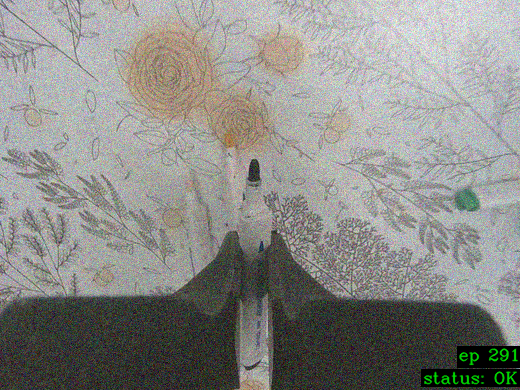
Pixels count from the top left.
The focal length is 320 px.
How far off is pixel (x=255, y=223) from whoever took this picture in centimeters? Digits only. 11.9
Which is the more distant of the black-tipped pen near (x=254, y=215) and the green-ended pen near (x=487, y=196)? green-ended pen
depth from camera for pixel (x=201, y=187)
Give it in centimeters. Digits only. 17.6
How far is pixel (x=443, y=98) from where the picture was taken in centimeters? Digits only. 15.8
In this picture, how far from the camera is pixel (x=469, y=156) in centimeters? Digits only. 16.8
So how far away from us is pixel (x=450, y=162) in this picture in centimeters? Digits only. 16.9
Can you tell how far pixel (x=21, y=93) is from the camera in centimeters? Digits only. 16.2
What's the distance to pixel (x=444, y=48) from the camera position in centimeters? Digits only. 15.1
